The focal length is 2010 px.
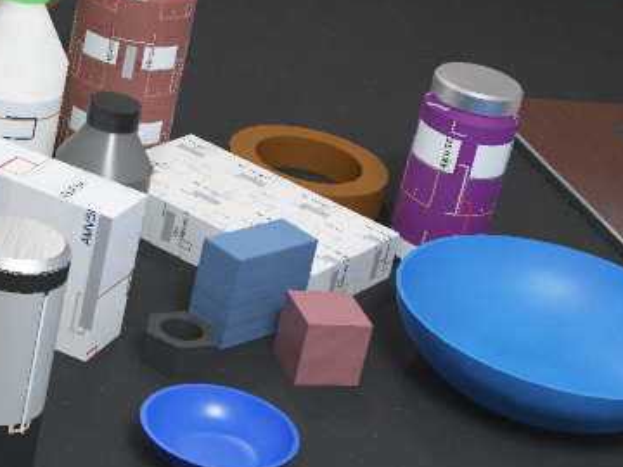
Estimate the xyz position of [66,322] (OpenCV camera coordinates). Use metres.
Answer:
(-0.136, 0.049, 1.110)

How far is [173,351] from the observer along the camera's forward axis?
3.652 feet

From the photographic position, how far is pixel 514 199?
1.46 meters

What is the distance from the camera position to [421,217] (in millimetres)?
1296

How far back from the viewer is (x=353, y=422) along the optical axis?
1120 mm

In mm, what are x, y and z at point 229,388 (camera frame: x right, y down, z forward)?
(-44, 84, 1081)

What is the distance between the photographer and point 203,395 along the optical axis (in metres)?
1.08

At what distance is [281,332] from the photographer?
45.87 inches

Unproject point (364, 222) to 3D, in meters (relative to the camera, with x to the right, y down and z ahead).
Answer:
(0.034, -0.007, 1.287)

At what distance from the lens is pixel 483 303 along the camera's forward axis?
1253 mm

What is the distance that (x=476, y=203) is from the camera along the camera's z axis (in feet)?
4.23

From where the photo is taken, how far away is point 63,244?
0.94m
